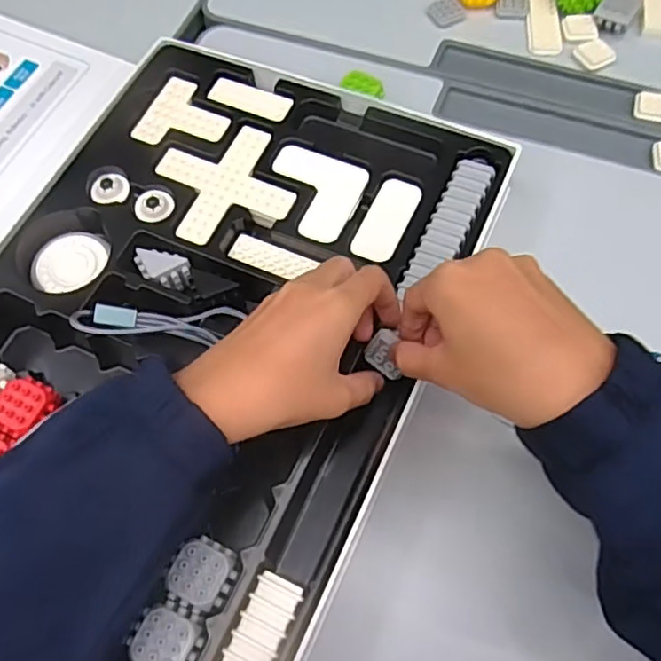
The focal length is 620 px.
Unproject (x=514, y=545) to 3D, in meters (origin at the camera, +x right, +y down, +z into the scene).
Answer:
(0.108, 0.126, 0.366)

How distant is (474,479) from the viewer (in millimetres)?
376

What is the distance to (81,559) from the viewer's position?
24.9cm

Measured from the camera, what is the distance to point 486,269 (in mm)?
293

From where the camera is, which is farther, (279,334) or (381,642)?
(381,642)

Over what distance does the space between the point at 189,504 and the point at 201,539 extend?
0.266 feet

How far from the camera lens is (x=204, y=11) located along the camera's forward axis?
59.5cm

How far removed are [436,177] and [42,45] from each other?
388 mm

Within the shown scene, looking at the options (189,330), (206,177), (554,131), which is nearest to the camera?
(189,330)

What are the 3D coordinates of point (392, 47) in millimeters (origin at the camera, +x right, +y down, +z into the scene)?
(55, -252, 568)

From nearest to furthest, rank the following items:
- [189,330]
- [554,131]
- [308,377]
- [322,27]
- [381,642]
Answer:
[308,377] → [381,642] → [189,330] → [554,131] → [322,27]

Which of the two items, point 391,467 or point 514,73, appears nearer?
point 391,467

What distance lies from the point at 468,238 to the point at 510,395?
17.1cm

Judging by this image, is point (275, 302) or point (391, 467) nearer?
point (275, 302)

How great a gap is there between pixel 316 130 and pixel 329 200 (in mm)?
67

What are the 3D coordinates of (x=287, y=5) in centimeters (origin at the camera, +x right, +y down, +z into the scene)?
(-4.2, -30.7, 60.2)

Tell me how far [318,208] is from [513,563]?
10.12 inches

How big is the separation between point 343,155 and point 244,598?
0.984 ft

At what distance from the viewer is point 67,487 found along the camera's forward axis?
0.820ft

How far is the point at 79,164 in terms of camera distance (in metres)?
0.447

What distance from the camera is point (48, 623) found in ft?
0.802

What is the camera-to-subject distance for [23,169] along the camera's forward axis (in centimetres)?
49.7

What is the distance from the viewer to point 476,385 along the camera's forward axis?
0.283 m
